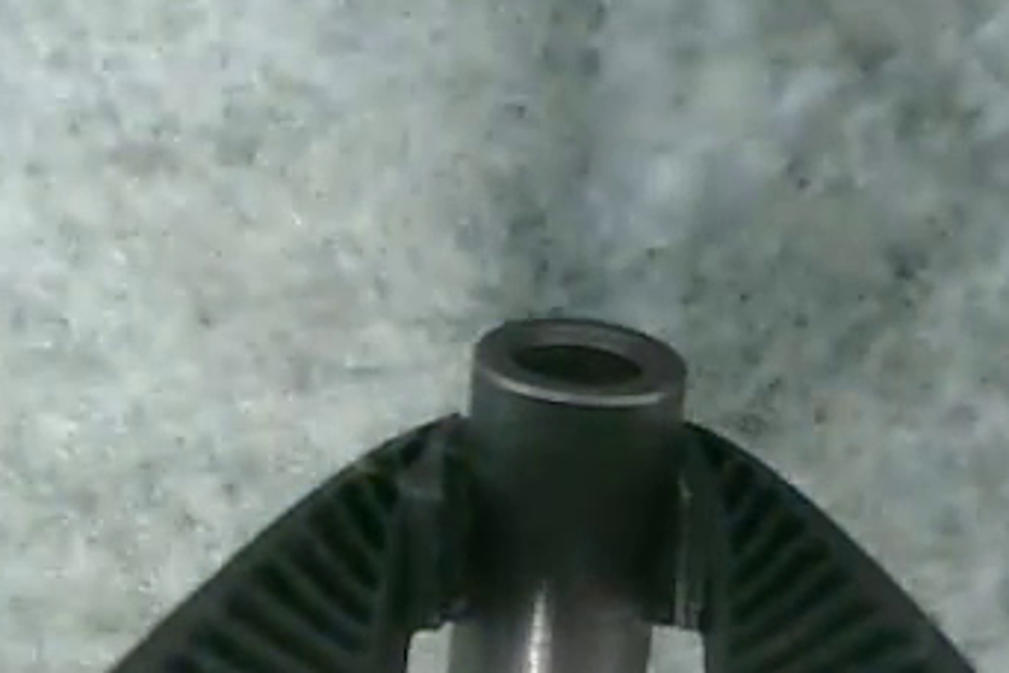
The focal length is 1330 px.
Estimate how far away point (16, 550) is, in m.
0.145
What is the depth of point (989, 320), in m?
0.132
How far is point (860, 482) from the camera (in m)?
0.136
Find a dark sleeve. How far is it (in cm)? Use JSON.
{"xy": [573, 438], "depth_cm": 10.9}
